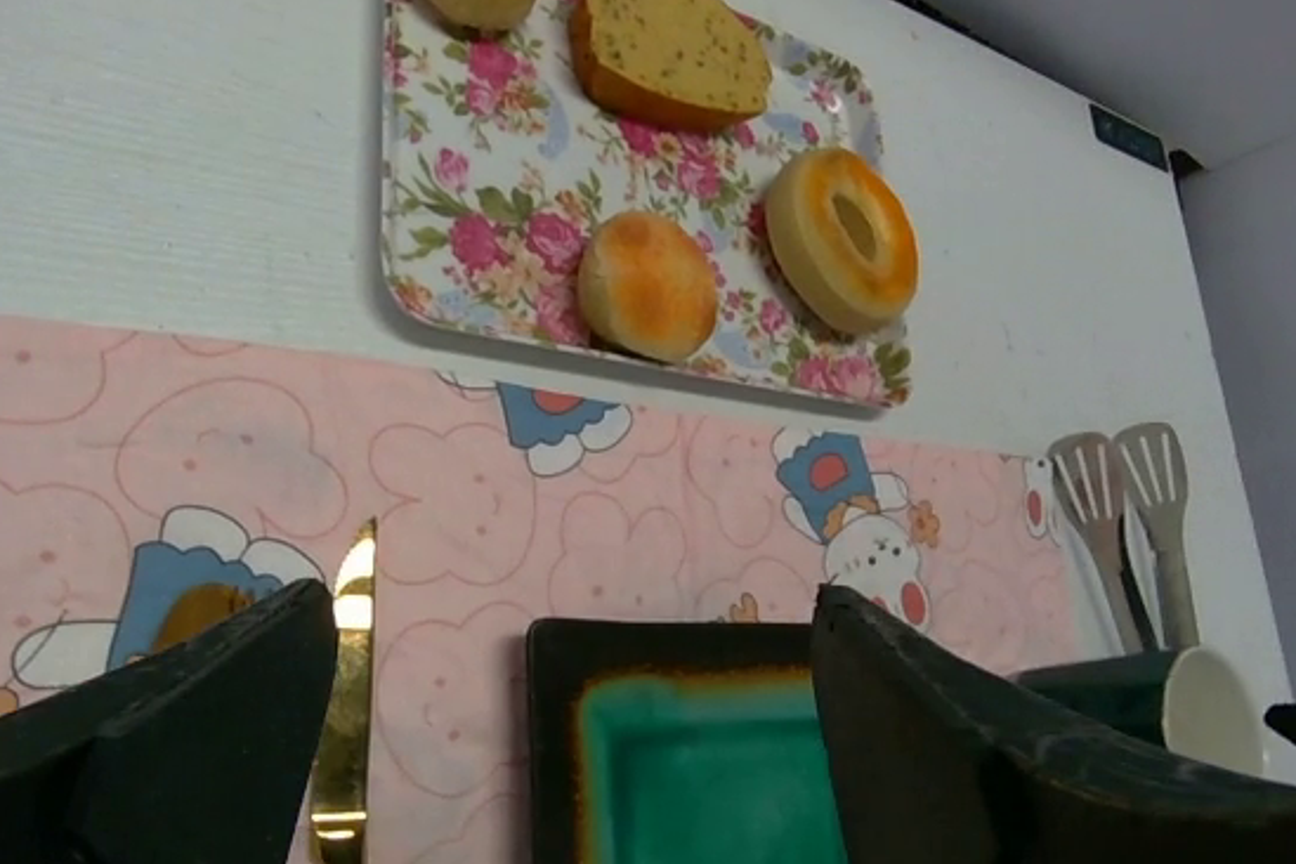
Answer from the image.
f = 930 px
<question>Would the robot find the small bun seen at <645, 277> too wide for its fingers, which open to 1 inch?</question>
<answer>yes</answer>
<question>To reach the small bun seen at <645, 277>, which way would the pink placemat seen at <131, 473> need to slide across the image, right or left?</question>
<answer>right</answer>
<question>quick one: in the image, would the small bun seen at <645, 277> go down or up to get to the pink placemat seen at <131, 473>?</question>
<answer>down</answer>
